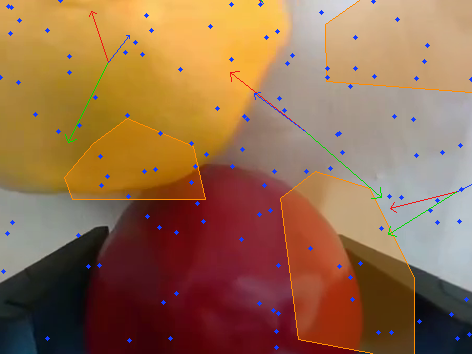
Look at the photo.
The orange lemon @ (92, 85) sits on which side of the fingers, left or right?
left

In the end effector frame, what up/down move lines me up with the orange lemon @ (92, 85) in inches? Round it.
up 2 inches

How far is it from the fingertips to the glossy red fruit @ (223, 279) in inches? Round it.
about 2 inches

